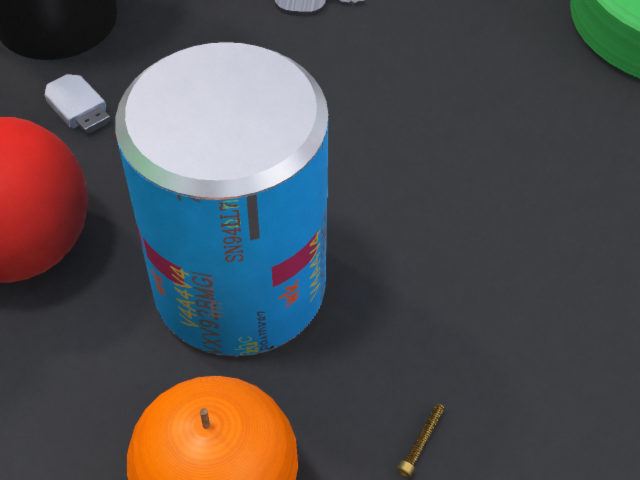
1. Which sits closer to the camera, the bolt at (x=420, y=443) or the plug at (x=77, y=103), in this frame? Format: JSON
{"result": "bolt"}
2. Measure the plug at (x=77, y=103) to the can at (x=229, y=193), straight line. Give it in mm. Format: JSON
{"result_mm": 192}
3. What's the distance from my viewpoint to the can at (x=229, y=193) in mm? Format: JSON
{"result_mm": 325}
4. So how far away from us is the spot at pixel (x=160, y=263) in this picture in mm? Format: JSON
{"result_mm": 371}
5. Not the pixel distance, the real one: how far is the spot at pixel (x=578, y=12) from the bolt at (x=420, y=443) in mm? Format: JSON
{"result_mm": 260}
6. What's the distance to the spot at pixel (x=334, y=258) from the camera position in mm? Format: JSON
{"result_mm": 441}
